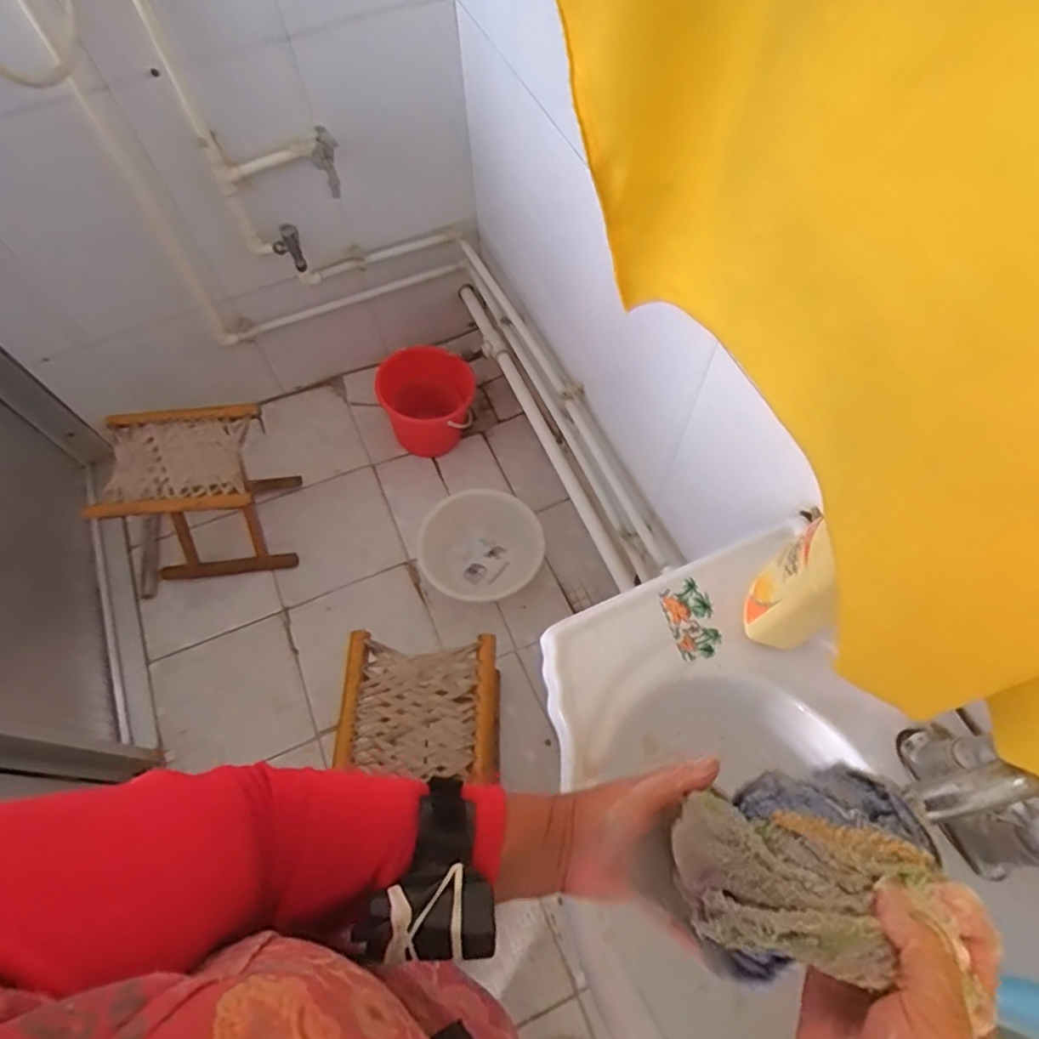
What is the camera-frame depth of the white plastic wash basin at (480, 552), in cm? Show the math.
Opposite edges: (416, 545), (546, 545)
Actual size across the view: about 31.0 cm
Size in the image = 546 - 416 = 130 px
Focal length: about 620 px
Depth = focal length * actual size / size in the image = 620 * 31.0 / 130 = 147.8 cm
